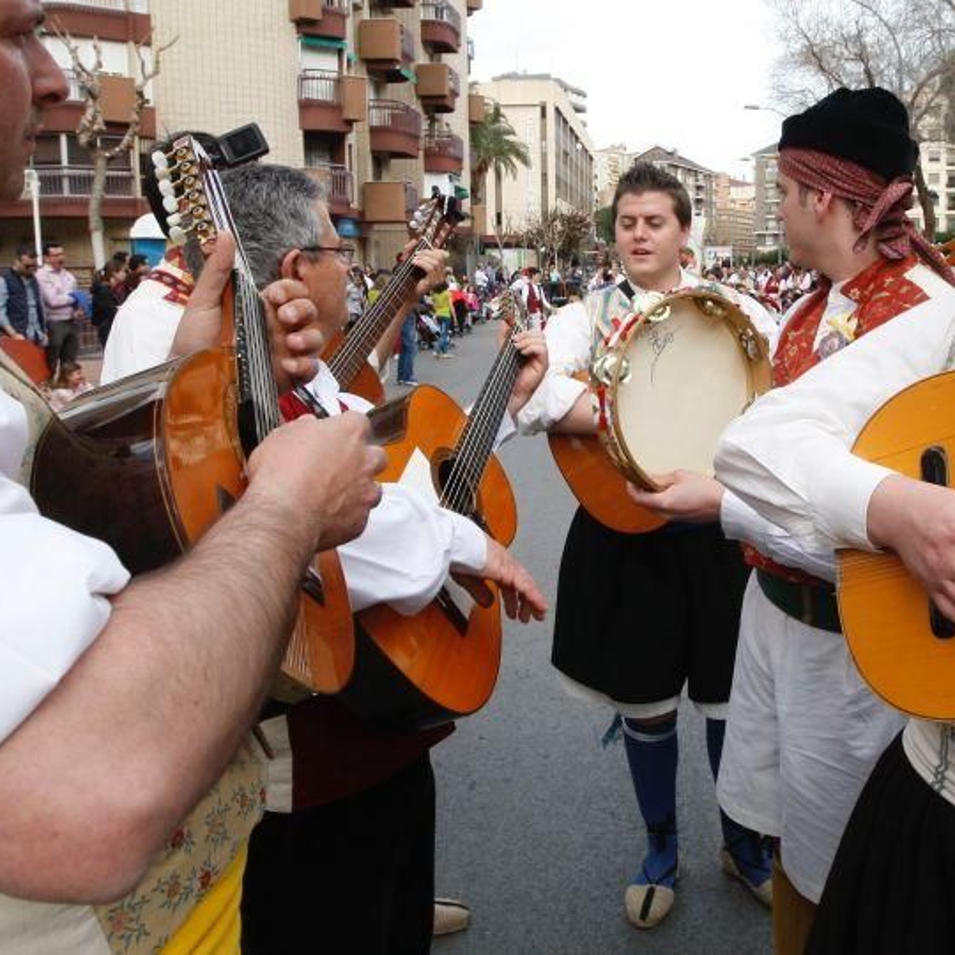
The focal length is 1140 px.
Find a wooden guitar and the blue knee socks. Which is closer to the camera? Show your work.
Wooden guitar: at (190, 444), depth ≈ 119.3 cm
Blue knee socks: at (655, 793), depth ≈ 238.3 cm
Comparison: 119.3 < 238.3
Closer to the camera: wooden guitar
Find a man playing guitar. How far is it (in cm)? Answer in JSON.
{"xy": [642, 579], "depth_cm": 244.4}
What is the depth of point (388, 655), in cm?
161.1
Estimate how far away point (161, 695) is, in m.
0.79
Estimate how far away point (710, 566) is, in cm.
245.9
